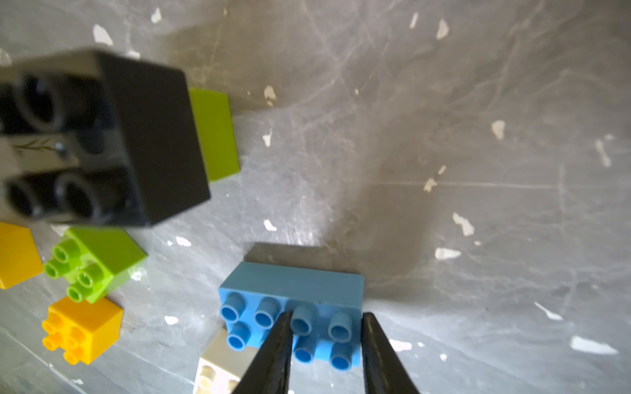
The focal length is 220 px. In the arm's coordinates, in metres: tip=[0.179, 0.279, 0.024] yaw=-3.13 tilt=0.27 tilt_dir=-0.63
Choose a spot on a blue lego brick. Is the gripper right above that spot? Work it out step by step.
Blue lego brick: at (261, 290)
Going straight down, the gripper lands at: (323, 324)
Error right in the picture ≈ -0.028 m
Error up in the picture ≈ 0.011 m
Picture right, in the arm's axes = (cos(yaw), sin(yaw)) = (cos(-3.13), sin(-3.13)) = (-1.000, -0.012)
Picture up, in the arm's axes = (-sin(yaw), cos(yaw)) = (0.012, -1.000)
Move = error right * picture right + error up * picture up = -0.028 * (-1.000, -0.012) + 0.011 * (0.012, -1.000) = (0.028, -0.011) m
Target = tip + move = (0.179, 0.279) + (0.028, -0.011) = (0.207, 0.268) m
Length of the move = sqrt(0.028^2 + (-0.011)^2) = 0.030 m
Lined up (within 0.02 m)? 0.030 >= 0.02, so no
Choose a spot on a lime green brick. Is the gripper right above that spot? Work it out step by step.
Lime green brick: at (97, 256)
Going straight down, the gripper lands at: (323, 324)
Error right in the picture ≈ -0.123 m
Error up in the picture ≈ 0.013 m
Picture right, in the arm's axes = (cos(yaw), sin(yaw)) = (cos(-3.13), sin(-3.13)) = (-1.000, -0.012)
Picture up, in the arm's axes = (-sin(yaw), cos(yaw)) = (0.012, -1.000)
Move = error right * picture right + error up * picture up = -0.123 * (-1.000, -0.012) + 0.013 * (0.012, -1.000) = (0.123, -0.012) m
Target = tip + move = (0.179, 0.279) + (0.123, -0.012) = (0.302, 0.267) m
Length of the move = sqrt(0.123^2 + (-0.012)^2) = 0.124 m
Lined up (within 0.02 m)? 0.124 >= 0.02, so no
